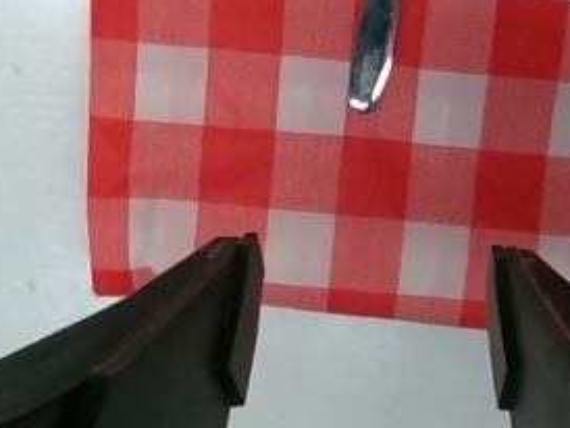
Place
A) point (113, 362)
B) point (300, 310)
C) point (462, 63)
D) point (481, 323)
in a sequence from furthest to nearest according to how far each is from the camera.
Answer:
point (300, 310)
point (481, 323)
point (462, 63)
point (113, 362)

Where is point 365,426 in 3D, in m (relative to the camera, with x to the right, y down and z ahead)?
(0.038, 0.100, 0.390)

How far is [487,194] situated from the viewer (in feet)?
1.10

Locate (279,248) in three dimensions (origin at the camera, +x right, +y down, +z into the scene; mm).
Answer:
(-1, 14, 348)

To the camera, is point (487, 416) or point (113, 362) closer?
point (113, 362)

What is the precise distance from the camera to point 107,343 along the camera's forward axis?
0.10m

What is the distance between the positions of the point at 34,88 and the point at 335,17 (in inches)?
5.07

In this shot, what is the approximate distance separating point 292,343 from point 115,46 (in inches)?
5.95

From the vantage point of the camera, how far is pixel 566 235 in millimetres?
333

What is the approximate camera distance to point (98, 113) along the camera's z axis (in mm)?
343

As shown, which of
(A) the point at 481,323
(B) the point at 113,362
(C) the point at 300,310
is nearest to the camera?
(B) the point at 113,362

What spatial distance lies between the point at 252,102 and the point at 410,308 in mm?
109

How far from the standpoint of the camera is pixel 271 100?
0.34 metres

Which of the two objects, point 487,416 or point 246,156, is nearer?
point 246,156

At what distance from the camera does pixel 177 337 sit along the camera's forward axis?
114 mm

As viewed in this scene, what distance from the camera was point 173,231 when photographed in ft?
1.15

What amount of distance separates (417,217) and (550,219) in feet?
0.18

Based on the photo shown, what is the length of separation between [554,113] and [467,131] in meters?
0.04

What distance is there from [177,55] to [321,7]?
0.200 ft

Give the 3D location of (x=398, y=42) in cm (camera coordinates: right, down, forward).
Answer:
(4.6, -7.0, 32.6)

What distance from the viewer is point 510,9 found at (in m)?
0.32

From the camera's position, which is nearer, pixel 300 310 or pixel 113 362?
pixel 113 362

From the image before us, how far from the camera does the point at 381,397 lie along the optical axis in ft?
1.26
